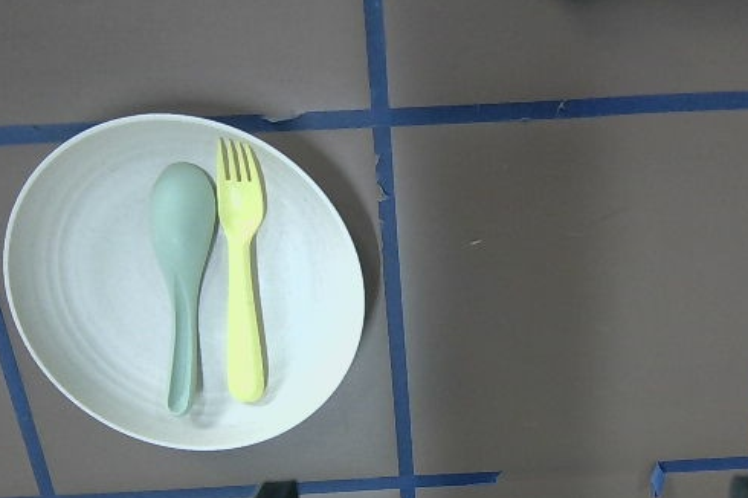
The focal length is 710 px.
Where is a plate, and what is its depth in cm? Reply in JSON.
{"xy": [84, 281], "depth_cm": 42.2}
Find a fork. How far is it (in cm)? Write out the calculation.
Pixel: (240, 185)
Edges: (241, 142), (241, 400)
Apparent span = 400 − 142 = 258 px
Real span ≈ 15.4 cm
Depth = focal length × real span ÷ apparent span = 710 × 15.4 ÷ 258 = 42.4 cm
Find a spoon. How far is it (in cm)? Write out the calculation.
Pixel: (182, 197)
Edges: (183, 162), (183, 413)
Apparent span = 413 − 162 = 251 px
Real span ≈ 15.0 cm
Depth = focal length × real span ÷ apparent span = 710 × 15.0 ÷ 251 = 42.4 cm
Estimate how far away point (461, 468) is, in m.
0.474
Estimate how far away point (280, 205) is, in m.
0.405
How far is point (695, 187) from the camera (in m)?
0.412
